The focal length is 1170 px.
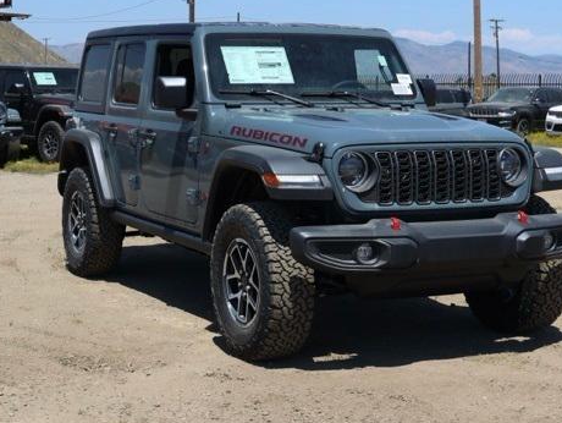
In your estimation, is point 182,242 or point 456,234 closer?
point 456,234

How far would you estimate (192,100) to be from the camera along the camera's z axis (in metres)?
7.44

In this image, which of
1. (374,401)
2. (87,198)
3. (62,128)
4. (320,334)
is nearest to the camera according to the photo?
(374,401)

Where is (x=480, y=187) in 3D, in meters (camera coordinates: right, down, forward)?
(1.11, -0.13, 6.53)

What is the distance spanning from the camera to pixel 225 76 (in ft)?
24.3

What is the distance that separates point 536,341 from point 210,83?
2.55 meters

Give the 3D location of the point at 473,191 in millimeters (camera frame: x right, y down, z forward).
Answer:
(1069, -112, 6504)

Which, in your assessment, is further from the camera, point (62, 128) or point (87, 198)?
point (62, 128)

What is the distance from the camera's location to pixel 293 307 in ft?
20.4

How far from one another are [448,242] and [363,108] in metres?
1.67

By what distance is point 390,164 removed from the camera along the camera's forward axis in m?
6.27

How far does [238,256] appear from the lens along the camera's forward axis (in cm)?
663

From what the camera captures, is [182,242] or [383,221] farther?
[182,242]

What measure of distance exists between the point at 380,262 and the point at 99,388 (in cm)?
156

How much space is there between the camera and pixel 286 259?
20.3ft

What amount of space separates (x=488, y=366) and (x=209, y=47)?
268 cm

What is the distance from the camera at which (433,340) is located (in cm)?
712

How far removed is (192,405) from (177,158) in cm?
228

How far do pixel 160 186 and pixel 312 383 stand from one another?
2.27 meters

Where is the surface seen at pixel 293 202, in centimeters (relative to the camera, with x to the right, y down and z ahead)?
(7, -5, 651)

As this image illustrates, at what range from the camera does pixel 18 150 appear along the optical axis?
20.9 m

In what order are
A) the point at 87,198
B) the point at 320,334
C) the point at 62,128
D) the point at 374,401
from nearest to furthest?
1. the point at 374,401
2. the point at 320,334
3. the point at 87,198
4. the point at 62,128

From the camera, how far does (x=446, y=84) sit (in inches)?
1969
